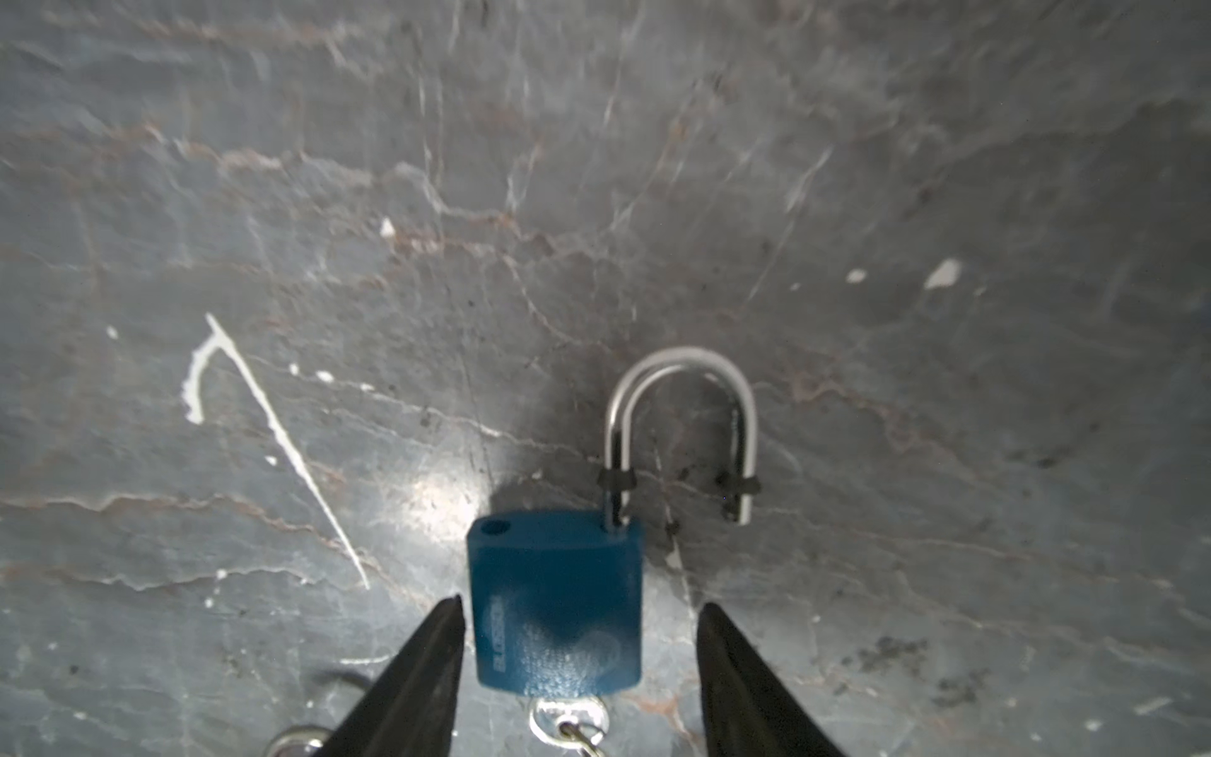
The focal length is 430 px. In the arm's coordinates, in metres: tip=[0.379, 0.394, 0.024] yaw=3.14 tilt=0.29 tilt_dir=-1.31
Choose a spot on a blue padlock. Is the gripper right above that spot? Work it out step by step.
Blue padlock: pixel (557, 563)
Spot straight below the gripper: (574, 620)
Error right in the picture ≈ -0.003 m
Error up in the picture ≈ 0.016 m
Picture right, in the arm's axes = (cos(yaw), sin(yaw)) = (cos(3.14), sin(3.14)) = (-1.000, 0.002)
Picture up, in the arm's axes = (-sin(yaw), cos(yaw)) = (-0.002, -1.000)
Move = error right × picture right + error up × picture up = -0.003 × (-1.000, 0.002) + 0.016 × (-0.002, -1.000) = (0.003, -0.016) m
Target = tip + move = (0.379, 0.394) + (0.003, -0.016) = (0.382, 0.378) m
Distance to move = √(0.003² + (-0.016)²) = 0.016 m
Lined up (within 0.02 m)? 0.016 < 0.02, so yes
